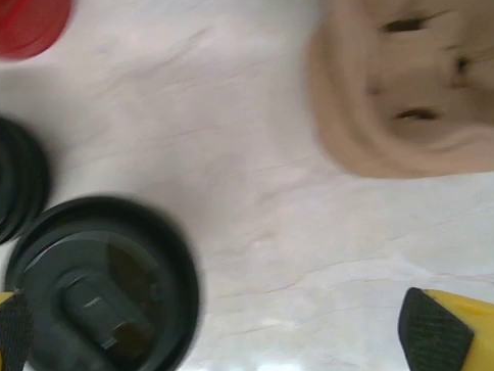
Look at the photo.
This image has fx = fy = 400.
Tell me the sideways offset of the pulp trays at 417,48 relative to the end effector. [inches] 4.1 inches to the right.
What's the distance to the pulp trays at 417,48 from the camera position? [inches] 7.9 inches.
